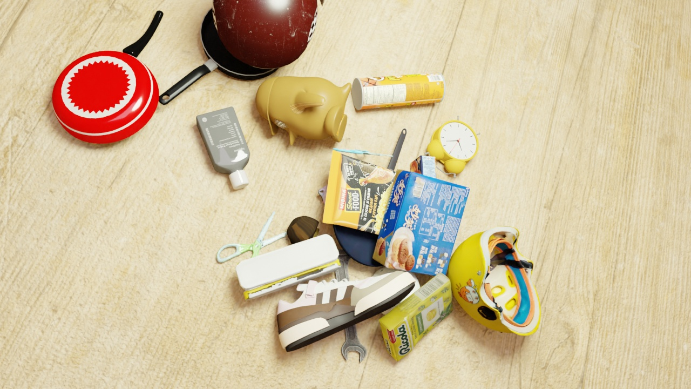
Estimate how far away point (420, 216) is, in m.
1.028
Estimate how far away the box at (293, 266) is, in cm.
102.4
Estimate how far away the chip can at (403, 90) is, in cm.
120.0
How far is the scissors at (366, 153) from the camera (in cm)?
111.1
